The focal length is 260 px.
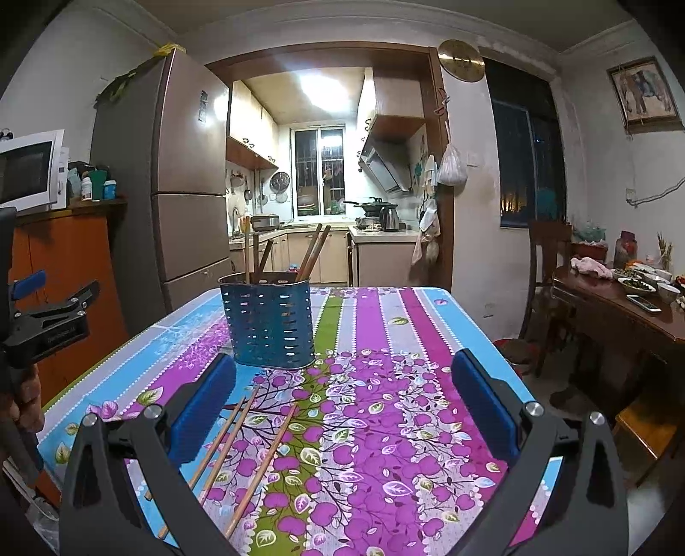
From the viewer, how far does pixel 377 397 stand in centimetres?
33.0

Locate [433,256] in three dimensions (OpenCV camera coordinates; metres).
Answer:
(0.563, -0.165, 1.583)

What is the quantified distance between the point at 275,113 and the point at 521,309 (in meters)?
3.425

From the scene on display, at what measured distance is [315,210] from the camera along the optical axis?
3.654 meters

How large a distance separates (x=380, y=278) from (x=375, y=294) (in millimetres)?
1117

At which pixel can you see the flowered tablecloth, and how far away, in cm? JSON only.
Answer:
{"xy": [385, 428], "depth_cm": 27.2}

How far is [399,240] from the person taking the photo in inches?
69.97

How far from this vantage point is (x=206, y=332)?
0.522 m

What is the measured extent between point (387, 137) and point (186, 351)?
7.524 ft

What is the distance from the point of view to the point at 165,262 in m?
0.852

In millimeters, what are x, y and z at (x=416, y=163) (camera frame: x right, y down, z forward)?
(615, -1022, 2024)

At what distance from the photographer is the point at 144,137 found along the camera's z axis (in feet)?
2.345

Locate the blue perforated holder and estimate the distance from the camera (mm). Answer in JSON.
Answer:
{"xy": [268, 321], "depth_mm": 378}

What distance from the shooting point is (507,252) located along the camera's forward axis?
5.000 ft

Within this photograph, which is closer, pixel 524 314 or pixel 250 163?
pixel 524 314

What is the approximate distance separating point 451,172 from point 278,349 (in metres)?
1.401

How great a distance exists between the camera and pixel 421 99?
150.8cm

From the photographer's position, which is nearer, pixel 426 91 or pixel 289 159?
pixel 426 91

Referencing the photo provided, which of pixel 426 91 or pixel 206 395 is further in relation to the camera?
pixel 426 91
